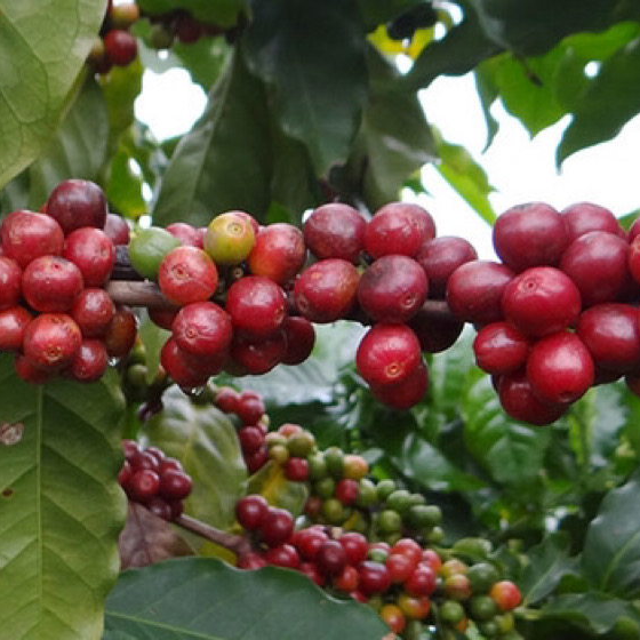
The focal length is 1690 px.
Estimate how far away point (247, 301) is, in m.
0.345
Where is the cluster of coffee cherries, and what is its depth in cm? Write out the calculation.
Position in the image: (53, 287)
Opposite edges: (53, 191), (53, 376)
Size in the image = 376 - 191 = 185 px
Actual size ≈ 4.0 cm
Distance from the camera = focal length * actual size / size in the image = 1690 * 4.0 / 185 = 36.5 cm
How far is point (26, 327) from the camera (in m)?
0.365
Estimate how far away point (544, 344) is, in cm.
32.6
